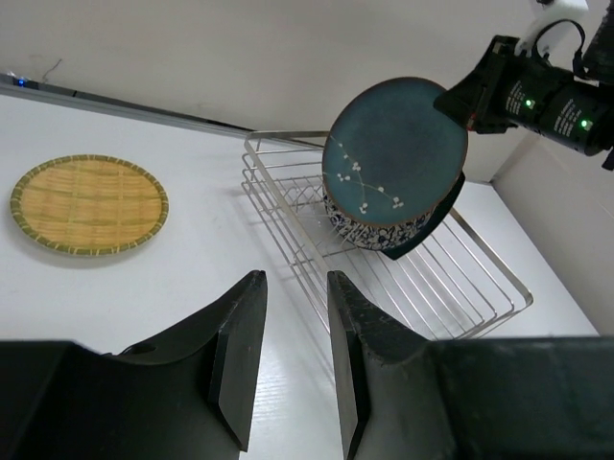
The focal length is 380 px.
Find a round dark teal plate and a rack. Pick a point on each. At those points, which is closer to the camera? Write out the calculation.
Round dark teal plate: pixel (395, 152), depth ≈ 52.2 cm
Rack: pixel (451, 289), depth ≈ 66.5 cm
Depths: 52.2 < 66.5
Answer: round dark teal plate
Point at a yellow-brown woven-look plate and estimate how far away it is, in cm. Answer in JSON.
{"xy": [82, 205], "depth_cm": 48.5}
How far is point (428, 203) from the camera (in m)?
0.50
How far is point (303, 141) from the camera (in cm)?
80.1
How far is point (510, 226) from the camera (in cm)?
90.0
